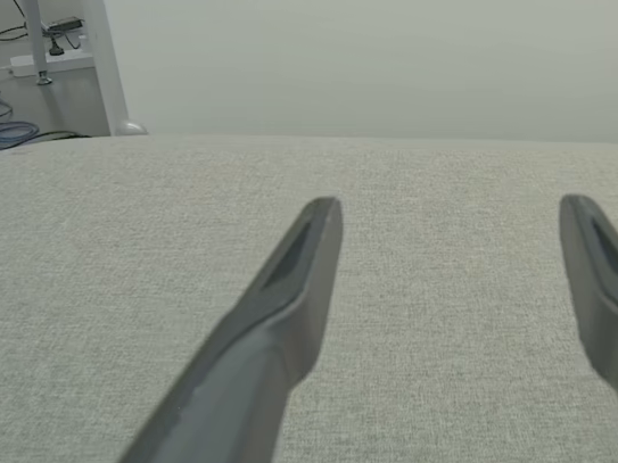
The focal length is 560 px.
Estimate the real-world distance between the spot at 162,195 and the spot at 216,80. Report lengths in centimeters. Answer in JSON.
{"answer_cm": 37.5}

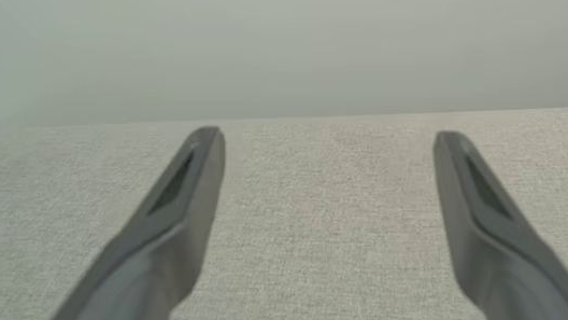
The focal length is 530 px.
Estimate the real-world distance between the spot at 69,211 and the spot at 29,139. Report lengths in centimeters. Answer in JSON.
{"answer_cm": 17.5}

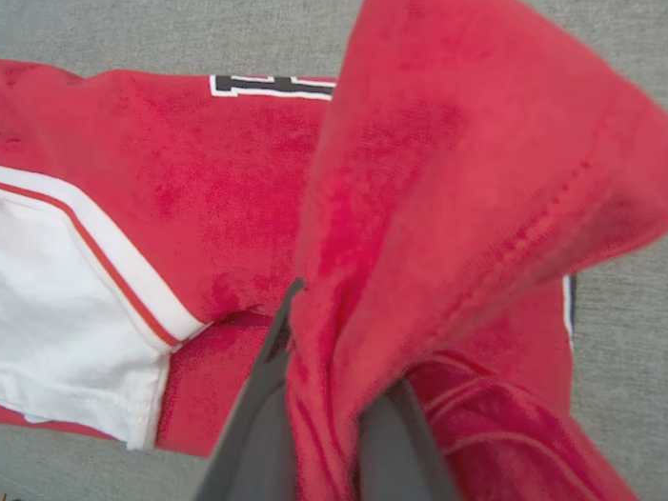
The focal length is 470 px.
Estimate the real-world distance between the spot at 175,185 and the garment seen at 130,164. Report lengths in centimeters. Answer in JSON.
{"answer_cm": 2.1}

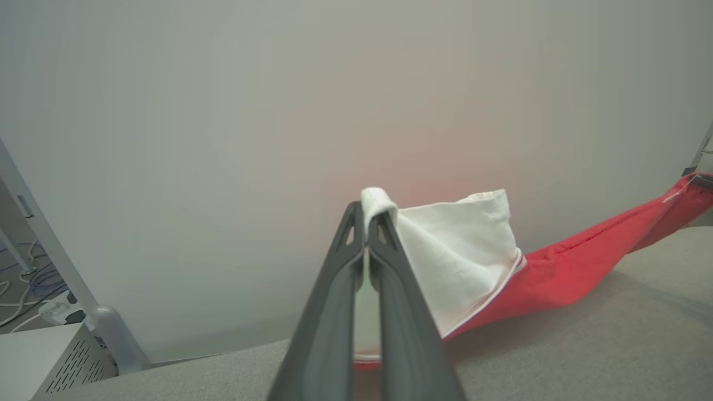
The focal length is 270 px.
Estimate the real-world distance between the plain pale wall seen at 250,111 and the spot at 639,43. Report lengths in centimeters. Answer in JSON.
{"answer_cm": 60.2}

